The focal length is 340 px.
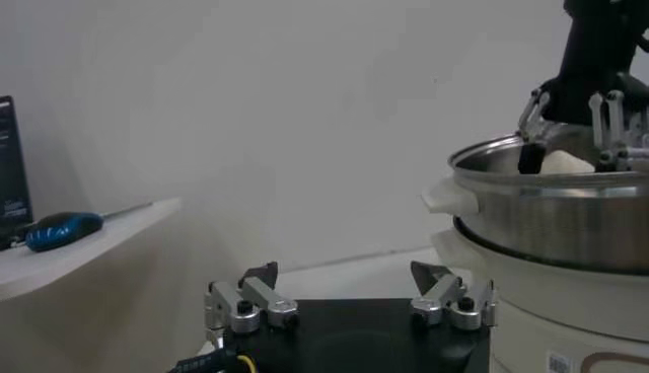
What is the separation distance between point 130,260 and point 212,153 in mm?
326

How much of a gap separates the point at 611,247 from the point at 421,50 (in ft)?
1.600

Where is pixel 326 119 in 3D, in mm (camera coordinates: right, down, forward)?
(3, -143, 659)

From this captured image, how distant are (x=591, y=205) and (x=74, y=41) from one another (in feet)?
2.886

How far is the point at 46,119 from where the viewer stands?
0.709 metres

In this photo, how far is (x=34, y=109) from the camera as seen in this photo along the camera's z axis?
707 millimetres

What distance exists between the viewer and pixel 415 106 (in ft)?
2.098

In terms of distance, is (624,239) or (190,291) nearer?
(624,239)

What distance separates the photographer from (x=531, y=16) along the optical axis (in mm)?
589

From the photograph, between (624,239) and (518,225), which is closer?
(624,239)

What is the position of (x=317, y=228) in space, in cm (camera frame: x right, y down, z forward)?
(-1.4, 7.7, 71.1)

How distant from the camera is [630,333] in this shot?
245mm

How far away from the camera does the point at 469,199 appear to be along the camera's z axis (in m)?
0.315

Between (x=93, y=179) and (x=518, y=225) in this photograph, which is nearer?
(x=518, y=225)

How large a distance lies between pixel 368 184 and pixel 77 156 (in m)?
0.631

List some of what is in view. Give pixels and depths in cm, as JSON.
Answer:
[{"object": "steamer", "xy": [553, 217], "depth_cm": 25.5}]

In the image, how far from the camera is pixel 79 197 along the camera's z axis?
2.425ft

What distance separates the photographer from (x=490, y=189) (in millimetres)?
295
